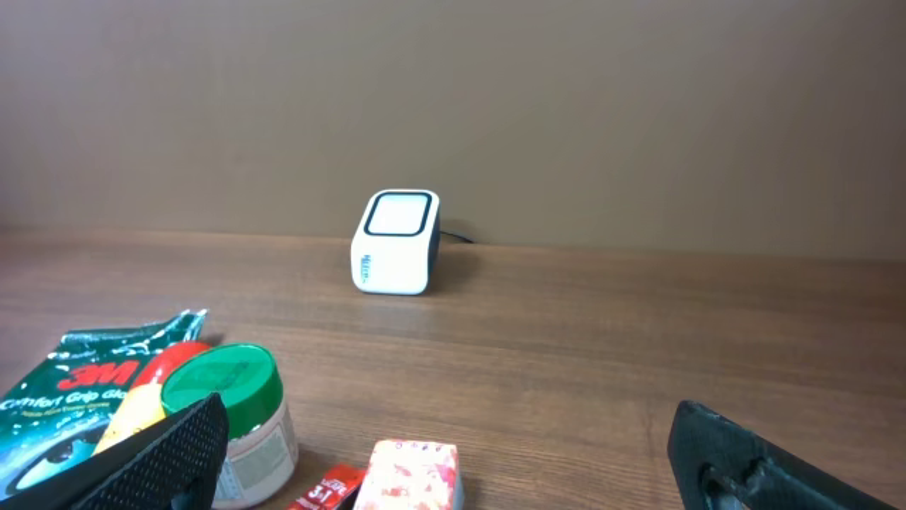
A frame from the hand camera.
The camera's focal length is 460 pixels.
> If an outpainting tool extended the scene outward past the teal pack, away from the small red packet located at column 341, row 480, which border would grow, left or right?
Left
> Using pixel coordinates with the origin at the top-left corner, does the teal pack have a larger x value than the green lid?
No
> Suppose the picture is shown in a mirror. Does the green lid then appear on the left?
No
> Hand placement for shoving the small red packet located at column 341, row 480 toward the gripper: right or left side of it, from the camera's view?
Left
